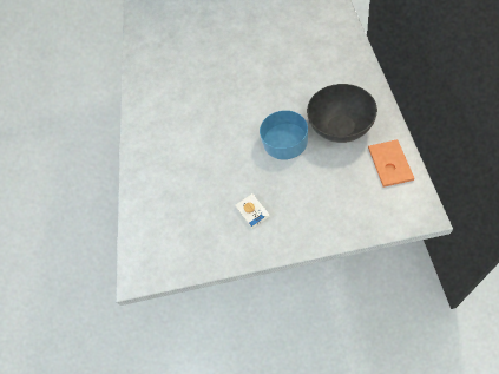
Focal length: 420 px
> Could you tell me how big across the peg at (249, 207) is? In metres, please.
~0.025 meters.
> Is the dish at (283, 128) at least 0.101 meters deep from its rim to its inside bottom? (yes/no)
No.
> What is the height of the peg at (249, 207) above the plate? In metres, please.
~0.007 meters.
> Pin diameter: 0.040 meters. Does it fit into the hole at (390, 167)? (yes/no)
No.
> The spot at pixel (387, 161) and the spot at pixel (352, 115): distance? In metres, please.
~0.173 meters.
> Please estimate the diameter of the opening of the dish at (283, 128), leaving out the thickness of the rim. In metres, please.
~0.120 meters.
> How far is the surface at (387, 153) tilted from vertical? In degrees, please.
~90 deg.
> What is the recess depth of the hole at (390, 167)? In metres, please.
~0.008 meters.
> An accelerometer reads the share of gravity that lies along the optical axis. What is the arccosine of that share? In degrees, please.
~32 deg.
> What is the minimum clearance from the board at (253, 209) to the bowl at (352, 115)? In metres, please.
~0.221 meters.
